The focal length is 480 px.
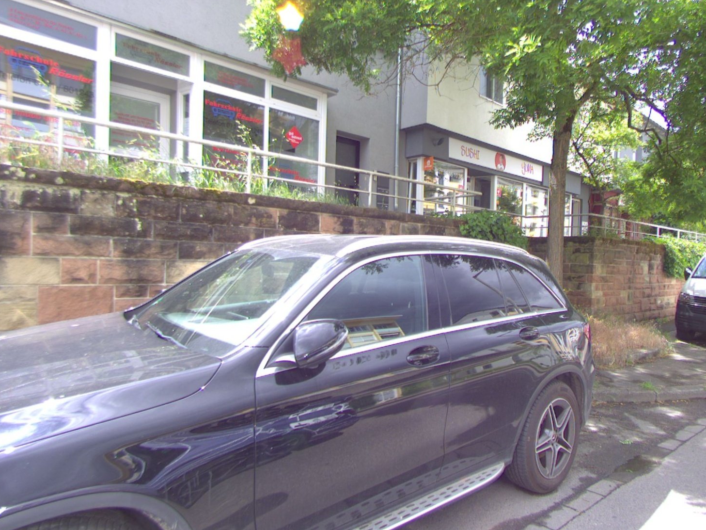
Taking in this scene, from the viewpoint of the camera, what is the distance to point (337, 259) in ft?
7.63

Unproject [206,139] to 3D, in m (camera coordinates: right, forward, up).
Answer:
(-1.34, 4.49, 1.11)

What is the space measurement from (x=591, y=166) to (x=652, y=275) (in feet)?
9.38

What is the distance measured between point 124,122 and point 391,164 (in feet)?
27.0

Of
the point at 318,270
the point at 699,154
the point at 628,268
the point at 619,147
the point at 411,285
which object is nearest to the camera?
the point at 318,270

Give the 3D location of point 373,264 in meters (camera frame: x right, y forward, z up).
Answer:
(0.11, 2.41, 0.01)

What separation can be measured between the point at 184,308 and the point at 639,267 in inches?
413

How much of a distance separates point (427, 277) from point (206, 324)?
1482mm

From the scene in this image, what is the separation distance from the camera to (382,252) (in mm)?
2516

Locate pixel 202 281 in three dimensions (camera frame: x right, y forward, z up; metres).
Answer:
(-0.99, 3.23, -0.11)

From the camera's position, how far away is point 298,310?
3677mm

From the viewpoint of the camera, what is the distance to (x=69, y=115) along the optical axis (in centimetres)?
383

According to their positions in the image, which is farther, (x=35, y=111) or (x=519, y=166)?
(x=519, y=166)

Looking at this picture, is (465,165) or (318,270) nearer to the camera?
(318,270)

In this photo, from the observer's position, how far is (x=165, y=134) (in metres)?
4.32

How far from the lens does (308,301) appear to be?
3.74 meters

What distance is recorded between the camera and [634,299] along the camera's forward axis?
1032cm

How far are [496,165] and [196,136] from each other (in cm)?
1088

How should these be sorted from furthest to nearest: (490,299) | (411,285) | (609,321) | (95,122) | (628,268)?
(628,268) → (609,321) → (95,122) → (490,299) → (411,285)

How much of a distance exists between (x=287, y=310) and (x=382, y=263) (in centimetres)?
120

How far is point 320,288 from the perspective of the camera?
84.5 inches

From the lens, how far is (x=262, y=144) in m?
4.99

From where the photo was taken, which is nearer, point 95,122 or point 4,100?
point 4,100
